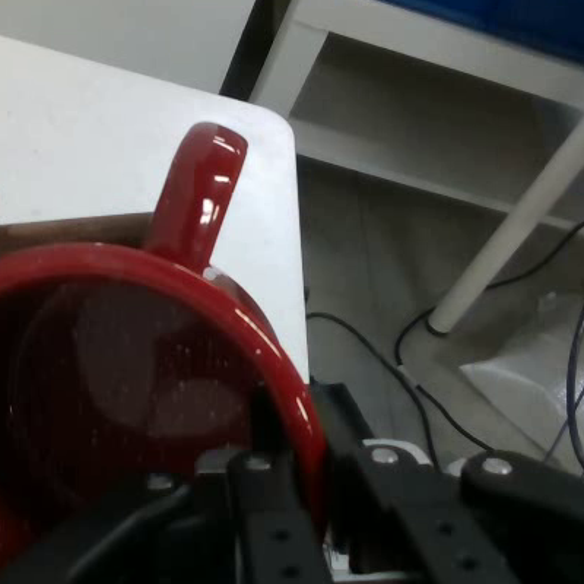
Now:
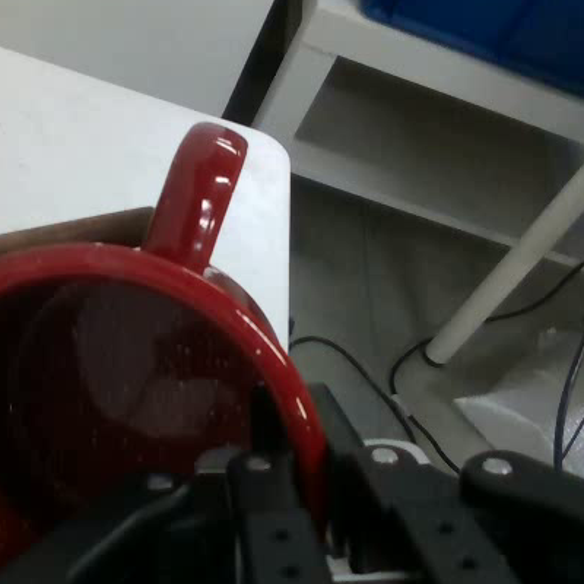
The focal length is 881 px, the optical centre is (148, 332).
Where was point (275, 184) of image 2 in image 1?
[282, 158]
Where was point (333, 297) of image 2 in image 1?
[334, 272]
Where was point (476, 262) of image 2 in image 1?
[474, 232]
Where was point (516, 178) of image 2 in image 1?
[509, 145]
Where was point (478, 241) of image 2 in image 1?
[474, 210]
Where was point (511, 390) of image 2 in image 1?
[515, 354]
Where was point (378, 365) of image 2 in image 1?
[383, 337]
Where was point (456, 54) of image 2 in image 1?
[446, 24]
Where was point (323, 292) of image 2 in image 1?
[324, 268]
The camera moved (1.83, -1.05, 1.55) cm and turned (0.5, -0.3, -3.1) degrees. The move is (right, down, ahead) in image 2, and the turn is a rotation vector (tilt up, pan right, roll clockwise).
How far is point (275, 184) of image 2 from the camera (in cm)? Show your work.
Match in image 1: (282, 158)
Lens distortion: small
Corrected for the turn = (282, 158) rotated by (-0.5, 0.3, 3.1) degrees = (295, 173)
Parallax in x = 295 - 275 = 20 px
Pixels from centre = 295 - 148 = 147 px
Depth = (focal length × move right - pixels from centre × move ahead) / parallax = (881 × 1.83 - 147 × 1.55) / 20 = (1612.23 - 227.85) / 20 = 1384.38 / 20 = 69.2 cm
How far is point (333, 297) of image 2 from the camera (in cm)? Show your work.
Match in image 1: (334, 272)
Lens distortion: small
Corrected for the turn = (334, 272) rotated by (-0.5, 0.3, 3.1) degrees = (341, 290)
Parallax in x = 341 - 333 = 8 px, too small to triangulate
Depth by eye ≈ 140.9 cm
